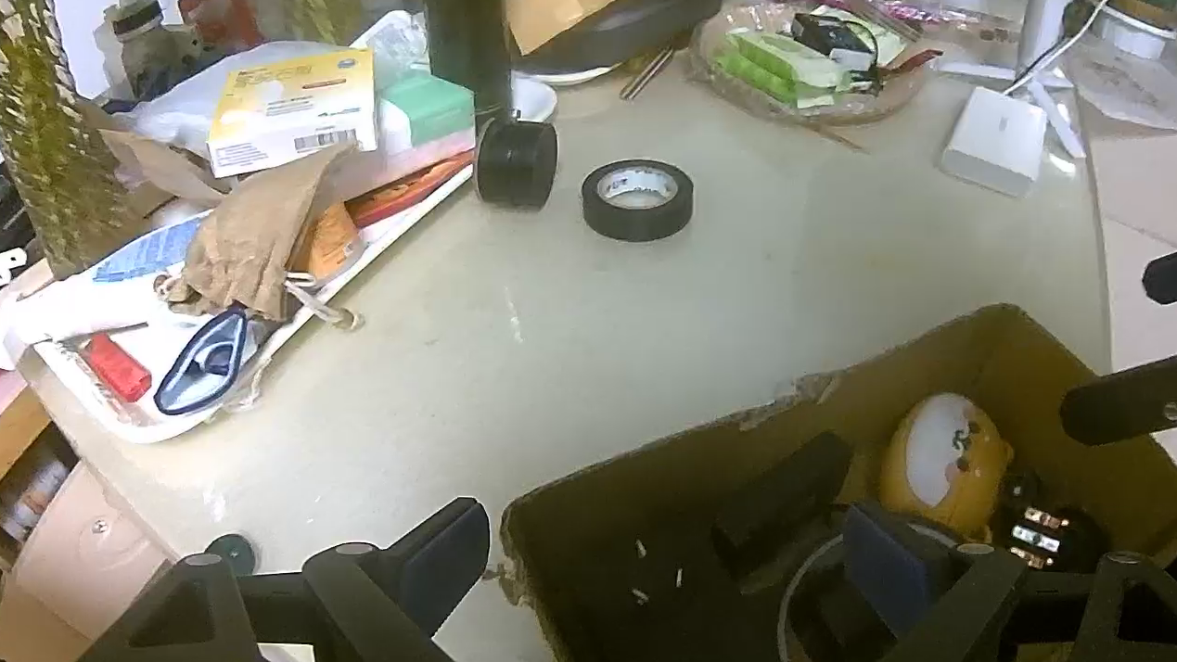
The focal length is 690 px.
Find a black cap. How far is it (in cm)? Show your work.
Pixel: (517, 163)
Endpoints: (508, 208), (523, 119)
Size in pixels = √((523 − 508)² + (208 − 119)²) = 90 px
Physical size ≈ 5.9 cm
Distance from the camera = focal length × physical size / size in pixels = 690 × 5.9 / 90 = 45.2 cm
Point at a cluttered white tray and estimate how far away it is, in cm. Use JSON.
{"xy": [162, 355], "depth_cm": 28.5}
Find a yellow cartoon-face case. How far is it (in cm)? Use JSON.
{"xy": [945, 457], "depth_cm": 25.9}
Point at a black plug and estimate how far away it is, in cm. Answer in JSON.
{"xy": [1040, 533], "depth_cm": 25.0}
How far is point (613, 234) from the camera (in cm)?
42.9
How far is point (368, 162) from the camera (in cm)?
41.8
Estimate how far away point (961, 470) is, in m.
0.255
